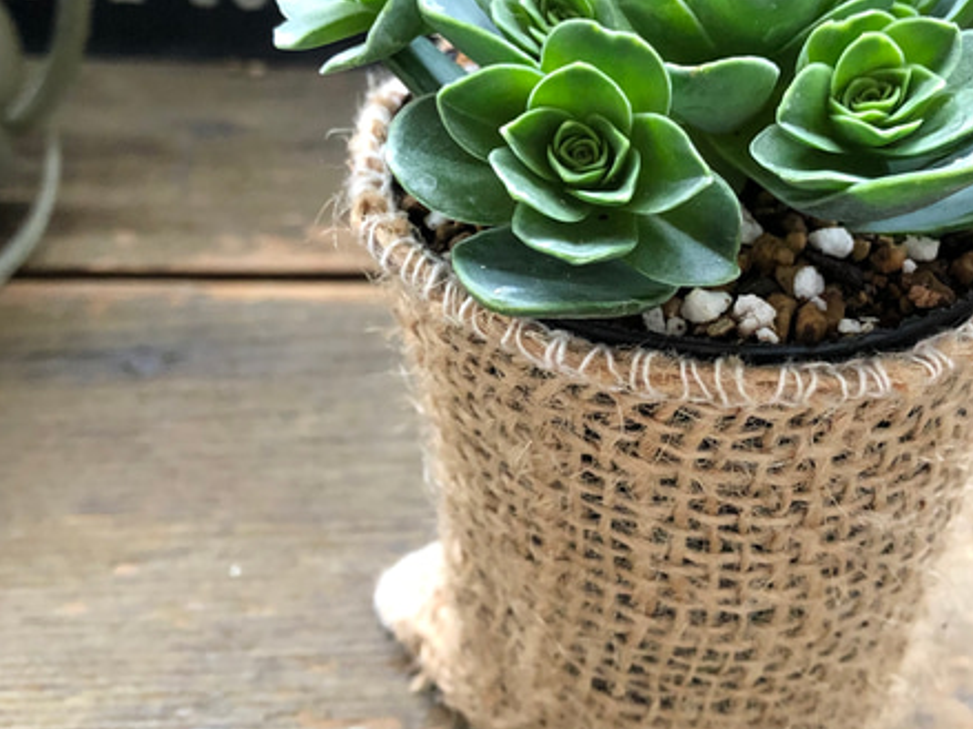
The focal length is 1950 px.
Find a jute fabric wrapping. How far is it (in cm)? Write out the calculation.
Position in the image: (681, 535)
Edges: (435, 481), (920, 594)
Size in pixels = √((920 - 435)² + (594 - 481)²) = 498 px
Real size ≈ 6.6 cm
Distance = focal length · real size / size in pixels = 1950 · 6.6 / 498 = 25.8 cm
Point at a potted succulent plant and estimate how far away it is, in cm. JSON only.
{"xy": [721, 258], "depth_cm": 22.3}
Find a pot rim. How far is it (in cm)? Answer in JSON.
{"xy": [670, 357], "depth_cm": 23.2}
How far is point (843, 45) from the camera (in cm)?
22.4
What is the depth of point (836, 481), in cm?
24.7
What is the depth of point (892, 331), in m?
0.236
